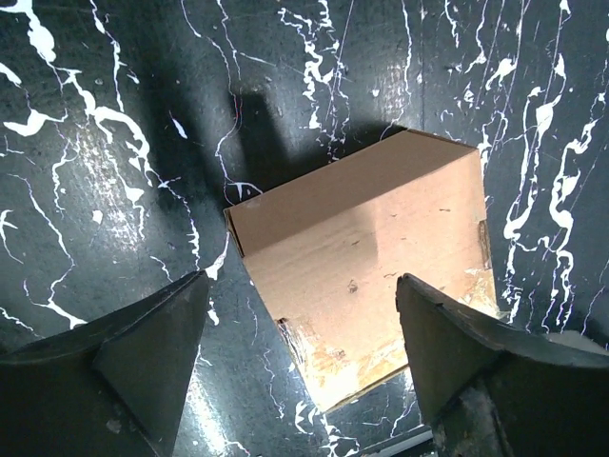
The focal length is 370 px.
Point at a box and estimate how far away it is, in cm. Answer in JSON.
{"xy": [326, 242], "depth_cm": 15.4}
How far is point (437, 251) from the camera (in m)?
0.174
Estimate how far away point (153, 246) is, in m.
0.195
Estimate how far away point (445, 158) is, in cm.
16.1
